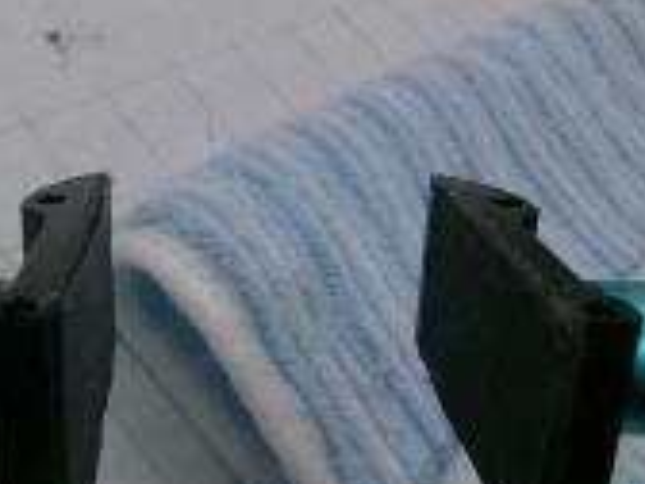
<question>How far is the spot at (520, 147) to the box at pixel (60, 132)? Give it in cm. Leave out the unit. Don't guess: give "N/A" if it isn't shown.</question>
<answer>N/A</answer>
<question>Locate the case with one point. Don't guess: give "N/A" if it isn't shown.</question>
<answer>N/A</answer>
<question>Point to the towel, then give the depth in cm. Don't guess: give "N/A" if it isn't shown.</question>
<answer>(562, 163), 22.7 centimetres</answer>
